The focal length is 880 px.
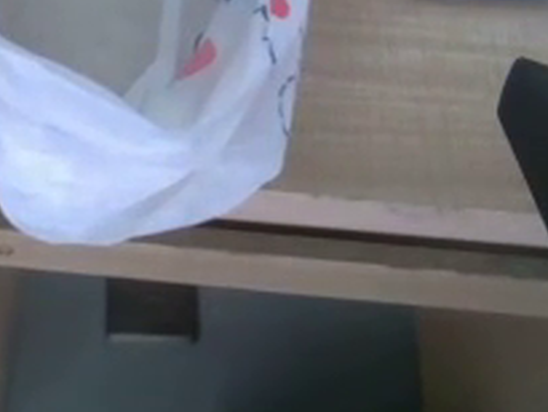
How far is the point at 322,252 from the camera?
48.5 cm

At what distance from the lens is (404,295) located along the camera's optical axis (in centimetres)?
54.1

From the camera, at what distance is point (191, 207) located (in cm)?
35.9

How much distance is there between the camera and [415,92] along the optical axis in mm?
439

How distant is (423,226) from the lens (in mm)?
421

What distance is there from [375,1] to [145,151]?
0.647 ft

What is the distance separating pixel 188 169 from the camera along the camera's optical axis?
1.091 feet

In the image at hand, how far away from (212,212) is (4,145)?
0.093 m

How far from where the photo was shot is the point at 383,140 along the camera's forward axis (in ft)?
1.381

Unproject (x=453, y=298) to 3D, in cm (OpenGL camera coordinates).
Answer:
(9.7, -5.2, -54.2)

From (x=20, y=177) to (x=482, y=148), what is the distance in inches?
8.46

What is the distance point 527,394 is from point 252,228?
18.48 inches

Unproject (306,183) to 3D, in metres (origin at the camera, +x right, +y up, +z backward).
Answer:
(0.012, 0.010, -0.400)

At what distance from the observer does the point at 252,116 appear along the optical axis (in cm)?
34.5

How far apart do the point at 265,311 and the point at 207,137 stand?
83.2 cm

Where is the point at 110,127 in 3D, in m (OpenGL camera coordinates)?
(-0.057, 0.027, -0.304)

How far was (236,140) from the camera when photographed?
1.147 feet
